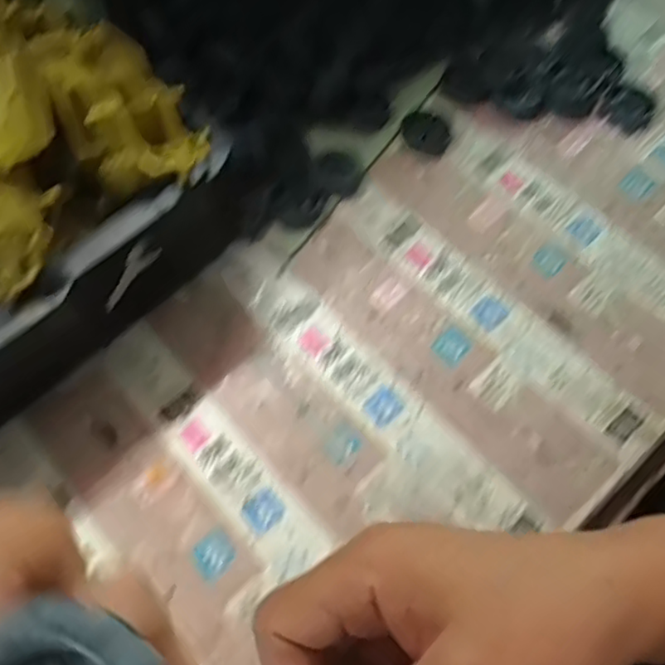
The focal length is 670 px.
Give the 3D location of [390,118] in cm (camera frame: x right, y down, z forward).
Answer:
(4.4, -16.2, 50.7)

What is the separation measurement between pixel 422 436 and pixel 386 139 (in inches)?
9.14

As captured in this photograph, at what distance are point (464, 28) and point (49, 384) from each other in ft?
1.315

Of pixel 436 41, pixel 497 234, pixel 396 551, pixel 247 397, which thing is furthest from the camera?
pixel 436 41

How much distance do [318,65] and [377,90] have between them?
1.94 inches

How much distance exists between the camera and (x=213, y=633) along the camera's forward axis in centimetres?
35.2

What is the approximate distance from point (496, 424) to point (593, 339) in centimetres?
9.1

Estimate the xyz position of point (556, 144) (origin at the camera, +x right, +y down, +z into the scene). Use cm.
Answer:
(16.7, -14.0, 49.6)

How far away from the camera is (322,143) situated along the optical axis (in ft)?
1.608

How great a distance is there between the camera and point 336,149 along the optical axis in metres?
0.489

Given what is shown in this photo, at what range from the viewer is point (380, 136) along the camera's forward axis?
503mm

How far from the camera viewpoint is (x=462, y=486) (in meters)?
0.383

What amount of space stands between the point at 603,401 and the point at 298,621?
25.9 cm

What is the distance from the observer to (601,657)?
0.197 m

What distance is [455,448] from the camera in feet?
1.286

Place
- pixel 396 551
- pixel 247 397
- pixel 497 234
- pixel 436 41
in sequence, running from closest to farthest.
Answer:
pixel 396 551 → pixel 247 397 → pixel 497 234 → pixel 436 41

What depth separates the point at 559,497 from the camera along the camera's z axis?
1.235 ft

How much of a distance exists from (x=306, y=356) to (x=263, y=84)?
200 millimetres

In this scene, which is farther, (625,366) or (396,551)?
(625,366)

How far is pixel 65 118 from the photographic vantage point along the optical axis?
35.8 centimetres

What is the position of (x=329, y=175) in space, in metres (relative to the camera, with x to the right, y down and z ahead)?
(-0.002, -0.113, 0.478)

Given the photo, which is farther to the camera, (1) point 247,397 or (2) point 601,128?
(2) point 601,128
